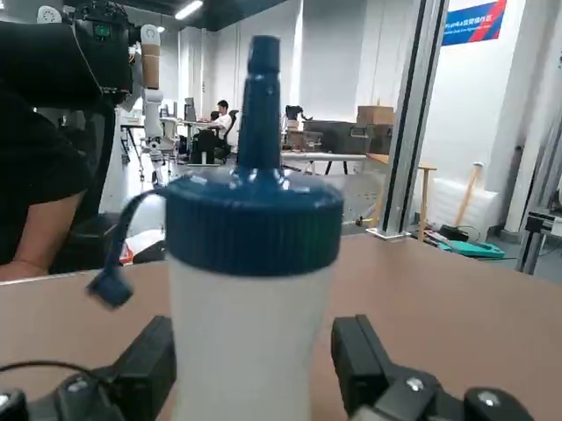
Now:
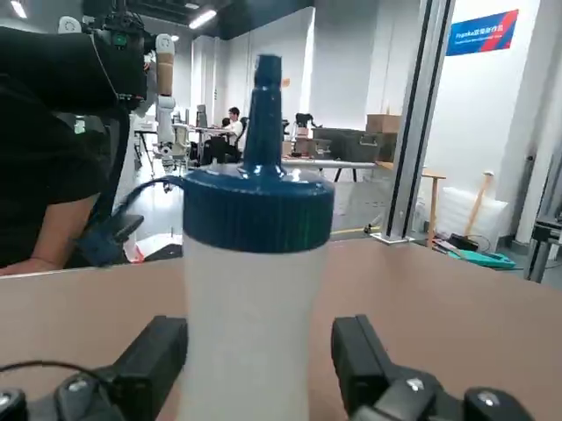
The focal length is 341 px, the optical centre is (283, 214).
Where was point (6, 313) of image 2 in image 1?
out of view
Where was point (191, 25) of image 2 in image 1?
[177, 16]
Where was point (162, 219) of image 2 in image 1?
[151, 216]
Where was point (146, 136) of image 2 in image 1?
[133, 130]
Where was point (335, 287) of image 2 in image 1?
[333, 287]
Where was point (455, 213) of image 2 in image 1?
[446, 204]
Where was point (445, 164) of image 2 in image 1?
[436, 155]
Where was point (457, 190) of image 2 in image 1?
[447, 181]
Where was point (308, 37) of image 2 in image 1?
[297, 28]
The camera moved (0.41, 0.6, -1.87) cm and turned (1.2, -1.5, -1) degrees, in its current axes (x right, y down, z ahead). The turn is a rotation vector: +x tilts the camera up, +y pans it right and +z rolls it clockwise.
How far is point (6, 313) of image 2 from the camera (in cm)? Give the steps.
In image 1: out of view, so can't triangulate
Estimated depth ≈ 29.8 cm
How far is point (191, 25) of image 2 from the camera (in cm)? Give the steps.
In image 1: (177, 16)
Lens distortion: small
Corrected for the turn = (177, 16) rotated by (-1.2, 1.5, 1) degrees = (191, 25)
Parallax in x = 191 - 191 = 0 px, too small to triangulate
Estimated depth ≈ 612.6 cm
